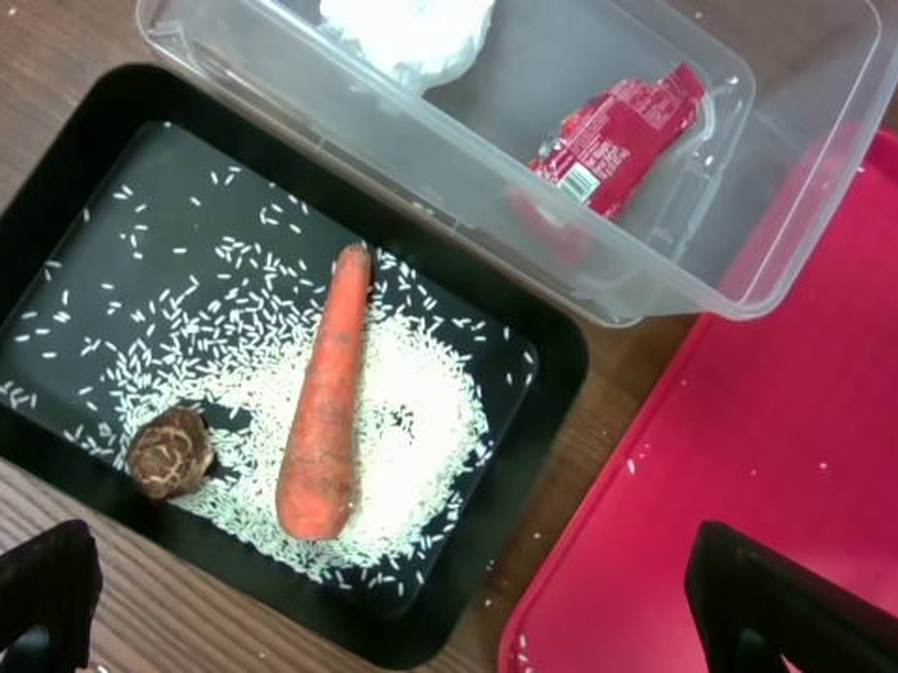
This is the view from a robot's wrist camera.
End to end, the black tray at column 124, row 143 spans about 0.27 m.
